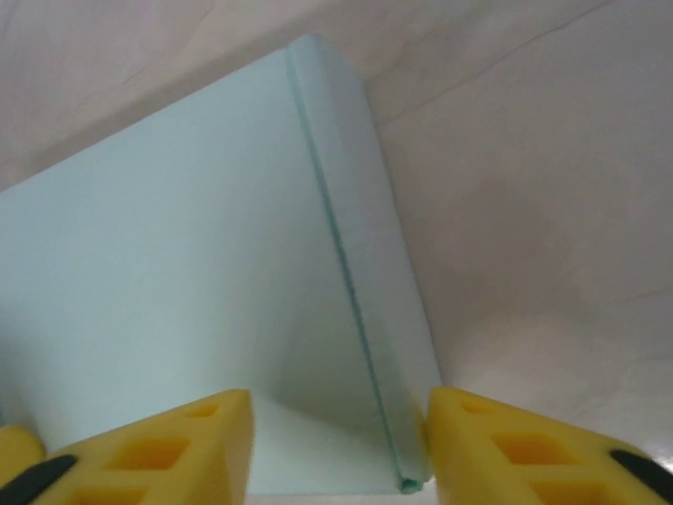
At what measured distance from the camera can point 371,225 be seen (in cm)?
9.5

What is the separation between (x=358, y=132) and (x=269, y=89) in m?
0.03

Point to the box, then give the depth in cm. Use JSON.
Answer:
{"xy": [158, 263], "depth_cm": 11.3}

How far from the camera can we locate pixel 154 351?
0.12m

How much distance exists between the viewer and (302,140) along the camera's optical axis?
93 mm

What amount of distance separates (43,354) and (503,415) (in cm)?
13.9

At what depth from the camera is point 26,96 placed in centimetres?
18.3

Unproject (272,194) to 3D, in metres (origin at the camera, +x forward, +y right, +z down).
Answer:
(0.097, -0.014, -0.014)

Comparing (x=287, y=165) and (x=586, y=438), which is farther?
(x=287, y=165)

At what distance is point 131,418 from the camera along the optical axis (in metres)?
0.12

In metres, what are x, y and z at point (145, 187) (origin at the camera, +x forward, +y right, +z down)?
(0.112, -0.051, -0.018)

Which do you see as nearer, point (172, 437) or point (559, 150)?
point (172, 437)

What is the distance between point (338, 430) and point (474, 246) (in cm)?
6.3

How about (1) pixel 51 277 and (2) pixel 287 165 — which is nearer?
(2) pixel 287 165

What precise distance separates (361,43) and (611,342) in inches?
4.31

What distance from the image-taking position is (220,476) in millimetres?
67

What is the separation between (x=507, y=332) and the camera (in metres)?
0.12

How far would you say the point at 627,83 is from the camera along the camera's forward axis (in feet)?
0.33
